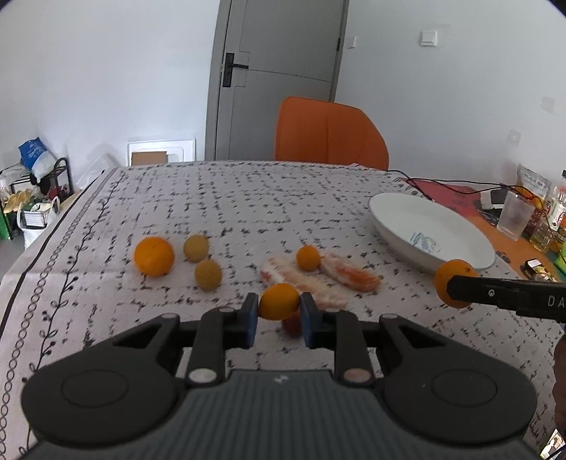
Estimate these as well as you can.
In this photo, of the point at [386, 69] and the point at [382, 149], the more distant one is the point at [386, 69].
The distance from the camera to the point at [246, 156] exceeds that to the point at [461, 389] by 170.0 centimetres.
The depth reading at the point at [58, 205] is 114.7 centimetres.
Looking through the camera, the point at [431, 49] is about 84.0 centimetres away.
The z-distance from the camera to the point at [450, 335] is 20.2 centimetres.
